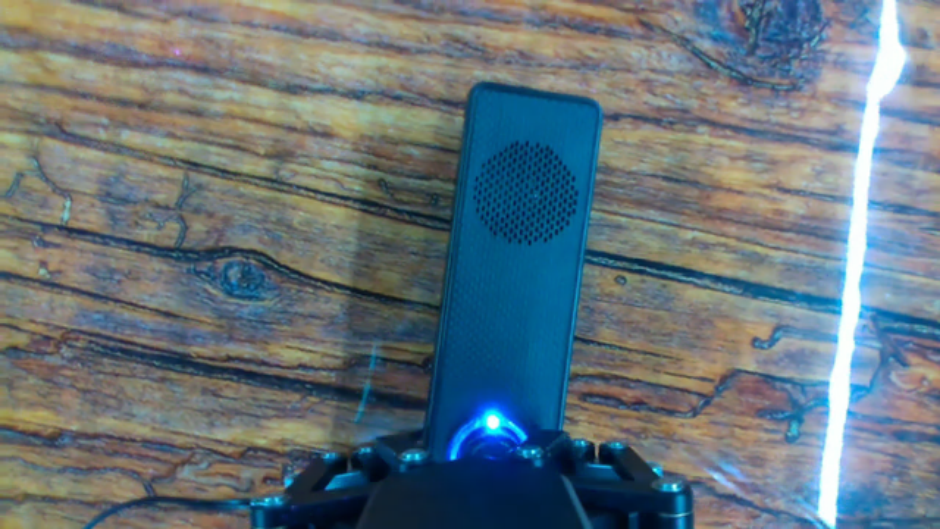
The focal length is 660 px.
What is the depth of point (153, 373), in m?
0.33
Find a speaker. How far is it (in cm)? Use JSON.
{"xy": [526, 169], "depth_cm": 28.3}
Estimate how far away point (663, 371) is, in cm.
34.4
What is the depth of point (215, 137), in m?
0.33
